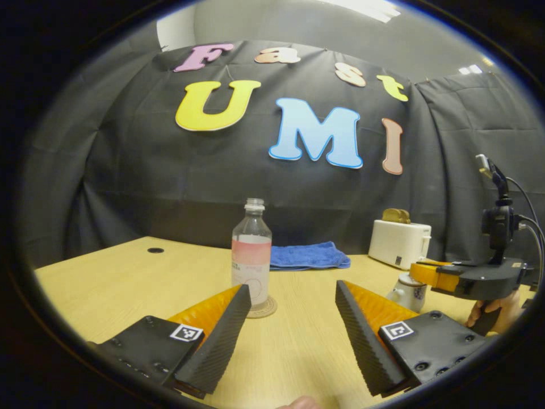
What's the camera depth reading for the spot at (277, 118)? Roughly is fine. Write numbers in words.
sixty-six centimetres

How far does the camera sit from the spot at (169, 132)? Roughly is fine. Write numbers in words.
sixty-two centimetres

Along the viewing direction, how far away is the spot at (205, 258)? Roughly is fine. Write numbers in words.
fifty-three centimetres

The spot at (380, 109) is how far from the camera? Roughly is fine. Write numbers in words.
seventy centimetres

Work out how far the spot at (161, 198) is from the camera's viewpoint. Roughly is fine. Write numbers in words.
sixty-three centimetres

Estimate how far from the lens the spot at (274, 71) is. Roughly is fine. Write numbers in words.
sixty-six centimetres

Could you estimate how far the spot at (373, 162) is from the camera? Roughly is fine. Write numbers in words.
sixty-nine centimetres

